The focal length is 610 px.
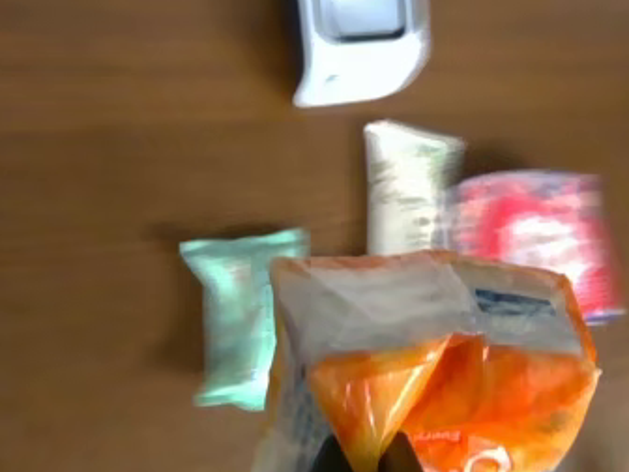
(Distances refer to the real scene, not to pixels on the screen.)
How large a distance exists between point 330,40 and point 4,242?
248mm

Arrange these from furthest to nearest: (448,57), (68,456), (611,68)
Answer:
(611,68), (448,57), (68,456)

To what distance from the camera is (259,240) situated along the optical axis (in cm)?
44.3

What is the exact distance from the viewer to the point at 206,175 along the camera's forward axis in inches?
17.56

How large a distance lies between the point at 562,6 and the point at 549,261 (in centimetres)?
27.9

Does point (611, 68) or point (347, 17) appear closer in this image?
point (347, 17)

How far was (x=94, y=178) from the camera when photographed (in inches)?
16.65

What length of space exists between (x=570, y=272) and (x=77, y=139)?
370 millimetres

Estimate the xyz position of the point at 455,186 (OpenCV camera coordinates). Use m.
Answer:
(0.109, -0.038, 0.459)

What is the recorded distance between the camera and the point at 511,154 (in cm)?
53.2

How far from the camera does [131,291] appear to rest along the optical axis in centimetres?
42.0

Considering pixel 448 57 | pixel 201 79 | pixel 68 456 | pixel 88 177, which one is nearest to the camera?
pixel 68 456

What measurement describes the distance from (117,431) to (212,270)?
0.396ft

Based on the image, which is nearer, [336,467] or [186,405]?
[336,467]

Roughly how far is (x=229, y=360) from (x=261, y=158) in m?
0.149

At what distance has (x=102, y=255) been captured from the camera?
16.42 inches

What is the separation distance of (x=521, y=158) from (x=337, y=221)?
0.189 m

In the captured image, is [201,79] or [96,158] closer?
[96,158]

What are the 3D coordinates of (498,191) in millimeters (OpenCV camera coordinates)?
(141, -33, 452)

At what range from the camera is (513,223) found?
0.446 m

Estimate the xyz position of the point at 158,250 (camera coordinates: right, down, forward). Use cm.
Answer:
(-10.6, 1.0, 42.8)

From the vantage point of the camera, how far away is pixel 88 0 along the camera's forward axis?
438 millimetres

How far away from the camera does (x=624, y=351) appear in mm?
543
